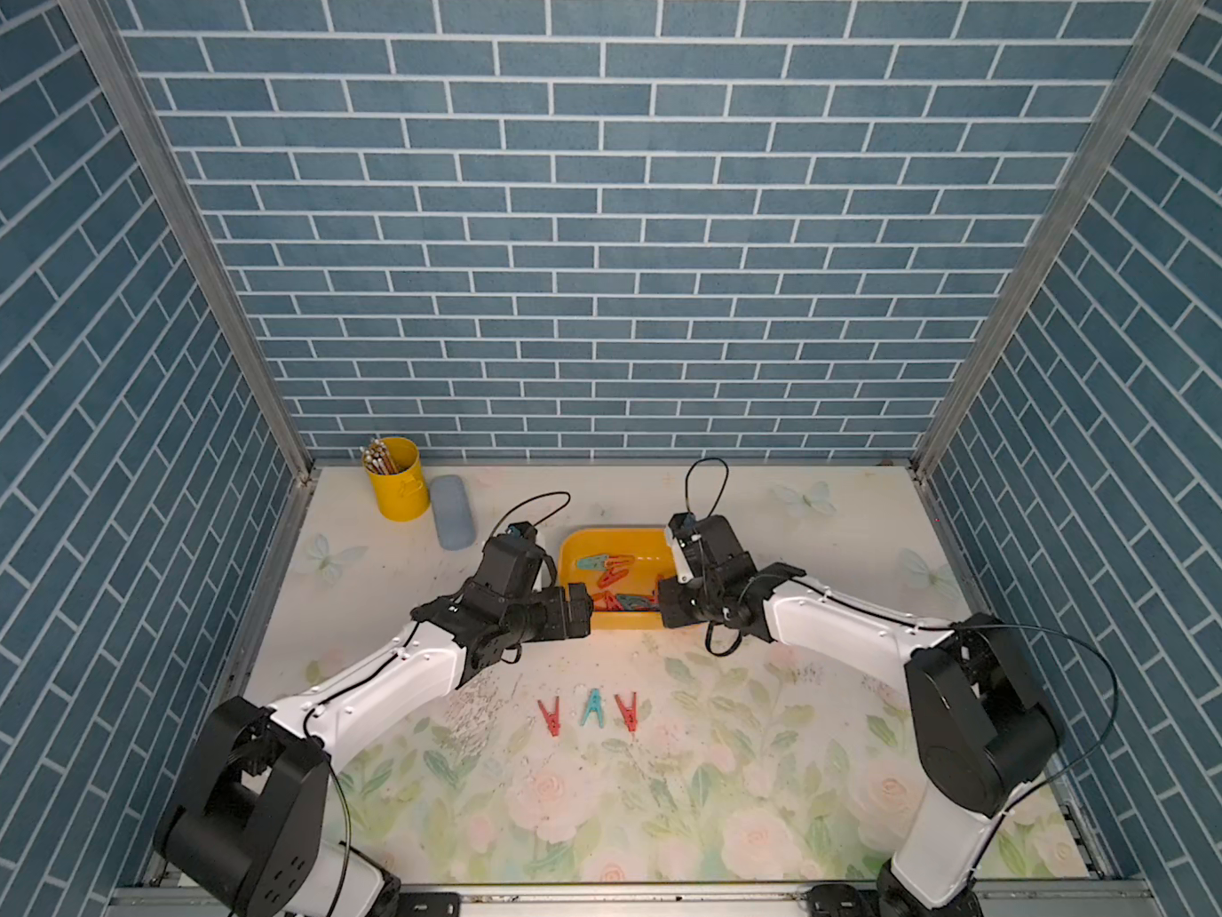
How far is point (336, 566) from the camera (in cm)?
108.8
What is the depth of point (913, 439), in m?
1.24
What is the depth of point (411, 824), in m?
0.83
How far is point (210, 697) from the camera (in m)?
0.98
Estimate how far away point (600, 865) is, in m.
0.80
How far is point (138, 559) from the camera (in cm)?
82.1
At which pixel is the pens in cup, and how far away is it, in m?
(376, 458), 1.000 m
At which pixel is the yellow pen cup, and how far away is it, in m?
(402, 494), 1.077 m
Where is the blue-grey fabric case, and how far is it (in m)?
(453, 517), 1.120 m
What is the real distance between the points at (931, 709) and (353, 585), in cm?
86.2
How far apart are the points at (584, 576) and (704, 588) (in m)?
0.32
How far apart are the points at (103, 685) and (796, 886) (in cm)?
85.8
